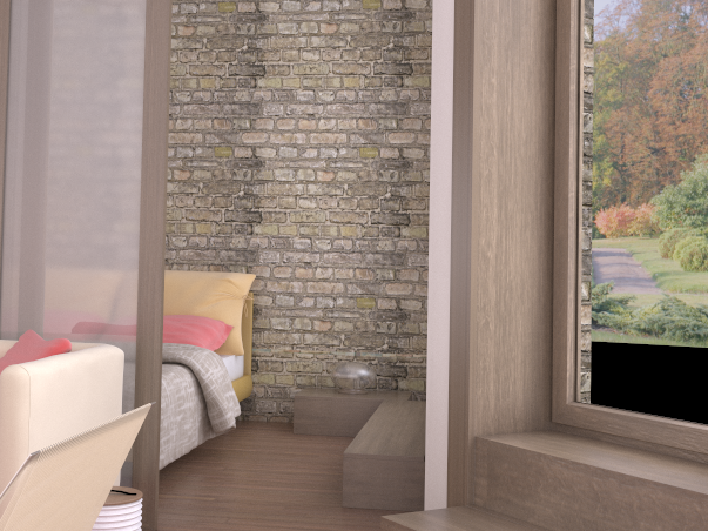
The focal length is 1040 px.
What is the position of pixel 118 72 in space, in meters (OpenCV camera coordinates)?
(-0.97, -0.79, 4.21)

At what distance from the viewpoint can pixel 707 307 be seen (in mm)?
3391

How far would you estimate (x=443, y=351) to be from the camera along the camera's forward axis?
3944 mm

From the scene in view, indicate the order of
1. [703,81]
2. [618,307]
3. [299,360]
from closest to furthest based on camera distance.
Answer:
1. [703,81]
2. [618,307]
3. [299,360]

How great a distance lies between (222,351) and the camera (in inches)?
263

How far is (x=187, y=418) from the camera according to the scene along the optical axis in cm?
533

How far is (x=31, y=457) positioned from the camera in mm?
1796

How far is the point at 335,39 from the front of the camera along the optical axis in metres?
6.95

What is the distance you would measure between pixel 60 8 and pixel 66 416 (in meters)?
1.77

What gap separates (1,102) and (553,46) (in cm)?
226

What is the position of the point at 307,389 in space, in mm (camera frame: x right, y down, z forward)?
(-309, 807, 6856)

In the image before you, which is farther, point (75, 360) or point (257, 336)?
point (257, 336)

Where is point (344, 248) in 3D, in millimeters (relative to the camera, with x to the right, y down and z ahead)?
(-64, -115, 6948)

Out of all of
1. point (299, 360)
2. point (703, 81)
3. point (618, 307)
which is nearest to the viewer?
point (703, 81)

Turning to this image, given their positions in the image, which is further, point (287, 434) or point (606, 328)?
point (287, 434)

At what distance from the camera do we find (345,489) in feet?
15.4

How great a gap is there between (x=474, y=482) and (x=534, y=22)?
5.60 ft

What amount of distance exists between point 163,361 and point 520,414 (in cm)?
237

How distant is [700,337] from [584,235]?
2.00ft

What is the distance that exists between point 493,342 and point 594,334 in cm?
36

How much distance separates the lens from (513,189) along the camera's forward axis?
3.87 m

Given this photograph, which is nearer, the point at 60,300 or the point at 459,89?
the point at 459,89

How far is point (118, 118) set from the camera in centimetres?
421
